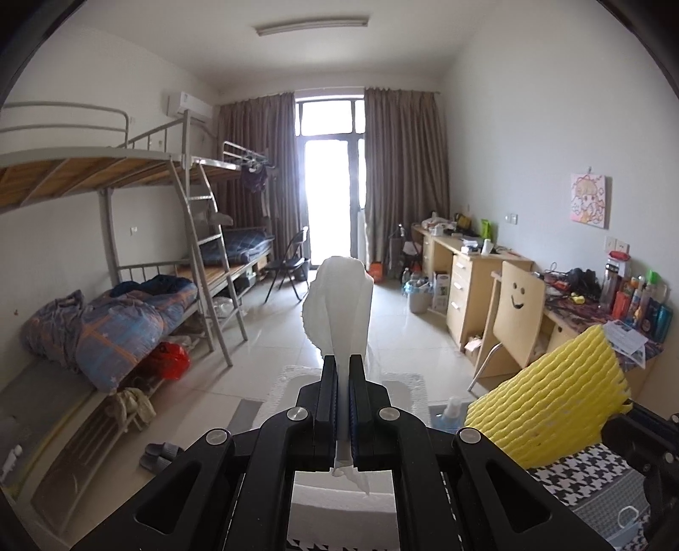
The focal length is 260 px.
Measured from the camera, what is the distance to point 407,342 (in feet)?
6.65

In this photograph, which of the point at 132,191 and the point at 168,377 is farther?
the point at 132,191

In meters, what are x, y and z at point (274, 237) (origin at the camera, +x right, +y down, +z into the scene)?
(-0.911, -0.786, 3.442)

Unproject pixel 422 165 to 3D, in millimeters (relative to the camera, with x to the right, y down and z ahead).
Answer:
(1116, -1799, 3168)

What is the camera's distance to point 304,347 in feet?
6.48

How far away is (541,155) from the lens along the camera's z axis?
123.6cm

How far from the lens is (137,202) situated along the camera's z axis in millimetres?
1870

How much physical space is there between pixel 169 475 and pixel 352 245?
3776 millimetres

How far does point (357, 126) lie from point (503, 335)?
3316 millimetres

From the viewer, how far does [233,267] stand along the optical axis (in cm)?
256.2

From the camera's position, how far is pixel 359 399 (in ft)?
0.27

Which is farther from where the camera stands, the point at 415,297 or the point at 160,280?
the point at 415,297

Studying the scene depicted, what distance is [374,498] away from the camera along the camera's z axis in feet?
0.49

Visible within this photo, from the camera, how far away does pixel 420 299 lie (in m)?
2.46

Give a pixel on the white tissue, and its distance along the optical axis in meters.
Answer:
(340, 310), 0.126 meters

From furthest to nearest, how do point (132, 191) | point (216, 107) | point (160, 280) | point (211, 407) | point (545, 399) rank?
point (216, 107) → point (132, 191) → point (160, 280) → point (211, 407) → point (545, 399)

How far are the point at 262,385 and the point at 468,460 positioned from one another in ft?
5.50

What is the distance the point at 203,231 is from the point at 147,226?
1.09 meters
